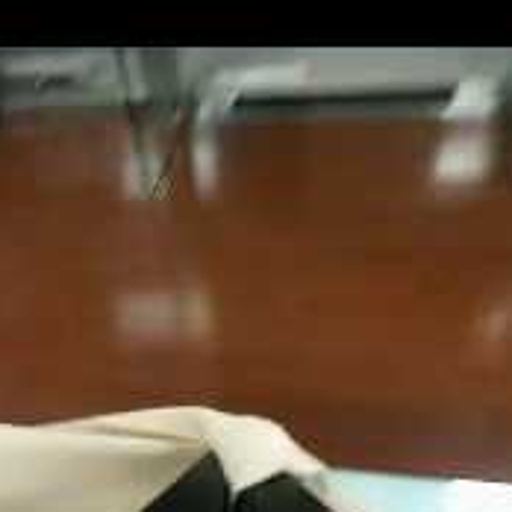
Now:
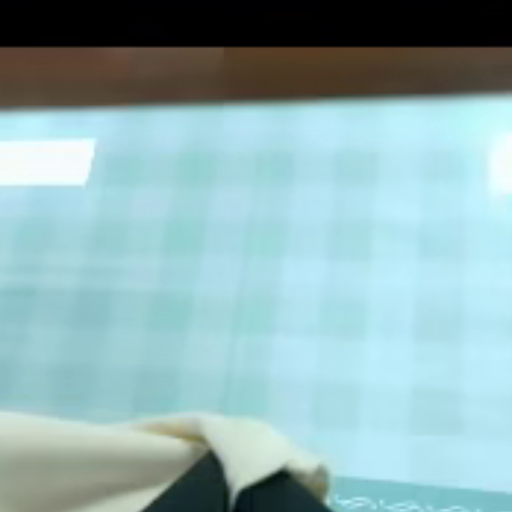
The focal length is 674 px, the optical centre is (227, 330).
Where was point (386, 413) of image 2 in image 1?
out of view
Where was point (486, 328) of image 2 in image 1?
out of view
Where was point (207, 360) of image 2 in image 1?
out of view
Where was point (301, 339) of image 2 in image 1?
out of view
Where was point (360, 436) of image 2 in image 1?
out of view
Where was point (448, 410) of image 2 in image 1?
out of view
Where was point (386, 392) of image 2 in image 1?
out of view
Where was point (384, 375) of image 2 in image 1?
out of view
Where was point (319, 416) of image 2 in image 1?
out of view
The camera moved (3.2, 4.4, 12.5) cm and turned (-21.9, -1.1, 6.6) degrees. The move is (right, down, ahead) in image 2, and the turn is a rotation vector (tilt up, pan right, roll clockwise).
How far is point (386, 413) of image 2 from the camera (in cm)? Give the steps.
Same point in image 1: out of view, so can't triangulate
Estimated depth: about 56.2 cm
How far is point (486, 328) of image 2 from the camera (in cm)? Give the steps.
Same point in image 1: out of view, so can't triangulate
Estimated depth: about 57.4 cm
